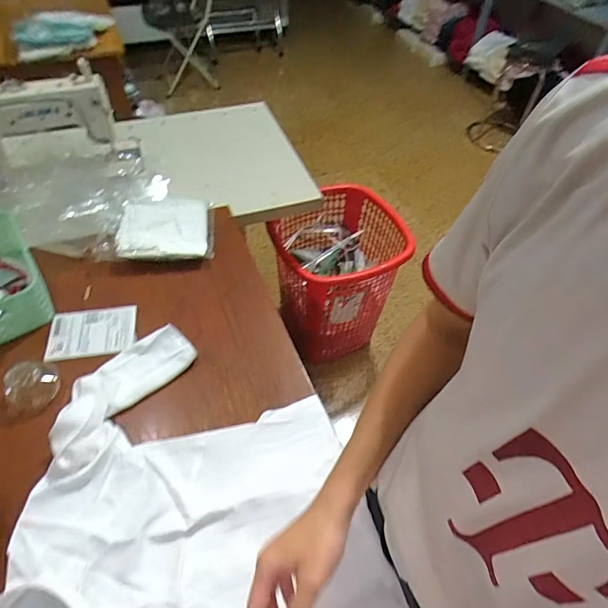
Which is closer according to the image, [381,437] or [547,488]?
[547,488]

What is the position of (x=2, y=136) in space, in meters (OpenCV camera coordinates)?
(-0.737, -0.410, 1.036)

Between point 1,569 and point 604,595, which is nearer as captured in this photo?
point 604,595

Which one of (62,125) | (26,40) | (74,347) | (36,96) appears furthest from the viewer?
(26,40)

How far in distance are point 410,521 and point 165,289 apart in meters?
0.644

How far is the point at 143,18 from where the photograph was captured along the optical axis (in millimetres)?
2025

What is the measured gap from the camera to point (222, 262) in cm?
90.1

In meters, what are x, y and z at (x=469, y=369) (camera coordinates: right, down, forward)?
(0.126, 0.050, 0.324)

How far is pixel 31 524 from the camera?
1.911ft

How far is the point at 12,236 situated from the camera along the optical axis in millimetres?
856

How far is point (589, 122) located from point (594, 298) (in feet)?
0.317

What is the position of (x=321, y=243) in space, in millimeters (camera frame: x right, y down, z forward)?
(65, -230, 1601)

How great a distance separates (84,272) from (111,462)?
0.397m

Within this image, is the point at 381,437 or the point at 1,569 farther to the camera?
the point at 1,569

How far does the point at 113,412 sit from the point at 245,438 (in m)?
0.221

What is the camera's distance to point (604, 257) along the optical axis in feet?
0.706

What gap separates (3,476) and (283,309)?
3.087 feet

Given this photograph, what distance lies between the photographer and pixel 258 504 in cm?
60.4

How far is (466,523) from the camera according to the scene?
316mm

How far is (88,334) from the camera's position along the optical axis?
2.585 ft

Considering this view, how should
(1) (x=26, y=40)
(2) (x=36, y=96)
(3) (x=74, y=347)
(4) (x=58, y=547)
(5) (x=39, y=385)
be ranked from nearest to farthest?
1. (4) (x=58, y=547)
2. (5) (x=39, y=385)
3. (3) (x=74, y=347)
4. (2) (x=36, y=96)
5. (1) (x=26, y=40)

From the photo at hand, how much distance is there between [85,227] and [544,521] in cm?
97.0

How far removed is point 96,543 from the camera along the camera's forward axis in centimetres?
56.7
